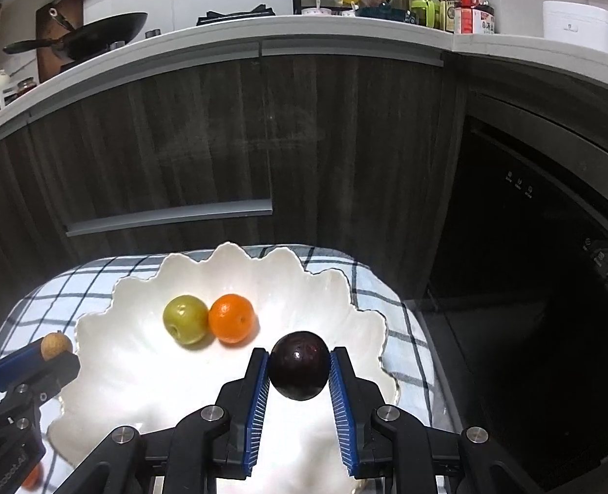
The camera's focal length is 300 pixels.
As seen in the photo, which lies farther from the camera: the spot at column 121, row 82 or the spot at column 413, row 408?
spot at column 121, row 82

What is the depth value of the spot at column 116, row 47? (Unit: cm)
48.3

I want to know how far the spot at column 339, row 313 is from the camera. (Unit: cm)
25.2

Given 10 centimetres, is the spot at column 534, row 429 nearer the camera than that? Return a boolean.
False

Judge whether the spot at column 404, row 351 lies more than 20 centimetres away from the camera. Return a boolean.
True

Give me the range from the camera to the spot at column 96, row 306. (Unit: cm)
32.3

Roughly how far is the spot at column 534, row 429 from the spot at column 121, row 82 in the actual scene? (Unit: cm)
96.6

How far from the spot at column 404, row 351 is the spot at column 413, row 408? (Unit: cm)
6.2

